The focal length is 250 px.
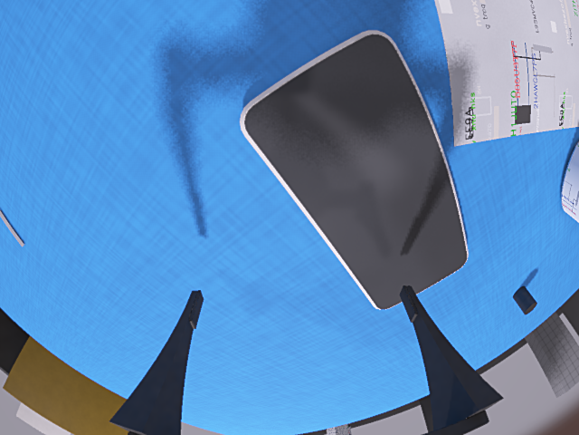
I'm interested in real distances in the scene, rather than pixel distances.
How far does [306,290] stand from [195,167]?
9.7cm

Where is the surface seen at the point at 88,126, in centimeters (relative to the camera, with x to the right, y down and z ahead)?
(-10.4, -4.7, 9.6)

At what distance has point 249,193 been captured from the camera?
119 mm

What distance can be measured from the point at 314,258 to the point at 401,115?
0.087 meters

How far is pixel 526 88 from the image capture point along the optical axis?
0.085m

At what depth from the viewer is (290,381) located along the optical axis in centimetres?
22.9

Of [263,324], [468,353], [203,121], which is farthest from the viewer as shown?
[468,353]

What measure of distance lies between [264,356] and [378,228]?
154 millimetres

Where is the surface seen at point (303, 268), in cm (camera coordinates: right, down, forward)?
(0.8, 2.9, 14.4)

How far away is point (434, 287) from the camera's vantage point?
0.159 m

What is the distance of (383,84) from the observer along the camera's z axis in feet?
0.283

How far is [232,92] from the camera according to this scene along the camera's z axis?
0.311ft

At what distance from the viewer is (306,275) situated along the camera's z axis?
0.481 ft

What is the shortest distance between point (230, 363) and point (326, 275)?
0.467ft

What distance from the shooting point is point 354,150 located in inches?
3.97

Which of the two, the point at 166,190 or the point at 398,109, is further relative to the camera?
the point at 166,190

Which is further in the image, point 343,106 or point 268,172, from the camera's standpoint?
point 268,172
